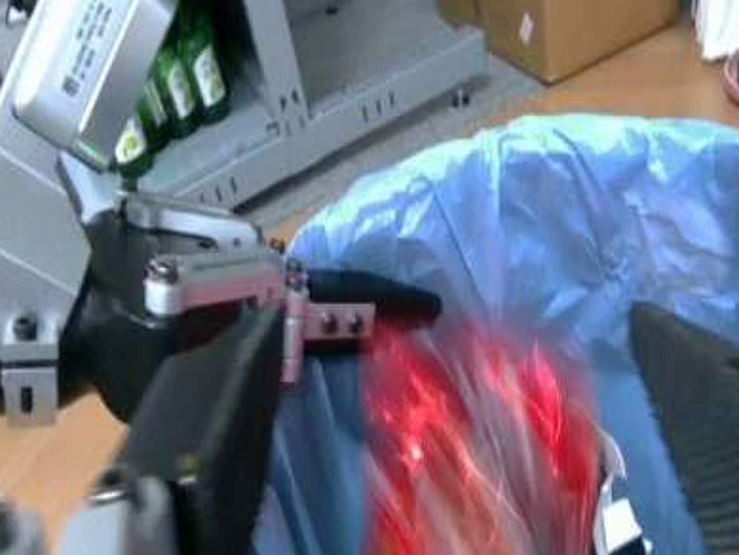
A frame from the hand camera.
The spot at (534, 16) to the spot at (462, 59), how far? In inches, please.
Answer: 6.1in
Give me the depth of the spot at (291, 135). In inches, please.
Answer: 45.0in
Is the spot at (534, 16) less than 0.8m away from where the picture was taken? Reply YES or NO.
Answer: NO
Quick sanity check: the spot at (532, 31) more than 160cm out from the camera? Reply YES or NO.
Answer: NO
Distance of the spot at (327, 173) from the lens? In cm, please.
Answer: 119.8cm
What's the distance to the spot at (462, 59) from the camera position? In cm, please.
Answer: 125.1cm
